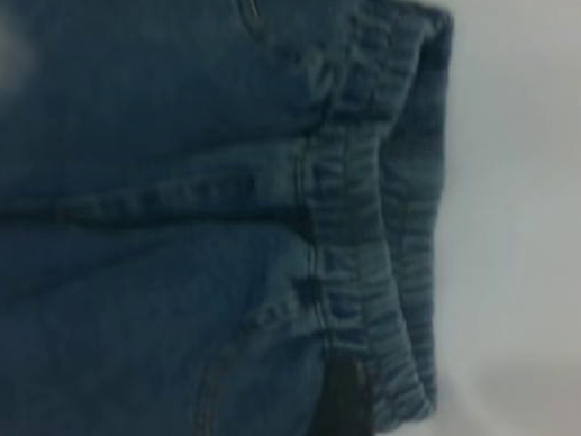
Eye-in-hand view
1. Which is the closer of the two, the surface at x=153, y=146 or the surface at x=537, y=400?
The surface at x=537, y=400
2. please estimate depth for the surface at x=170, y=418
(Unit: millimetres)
About 375mm
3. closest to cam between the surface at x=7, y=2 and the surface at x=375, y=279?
The surface at x=375, y=279
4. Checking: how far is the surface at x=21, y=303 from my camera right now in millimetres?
About 412mm
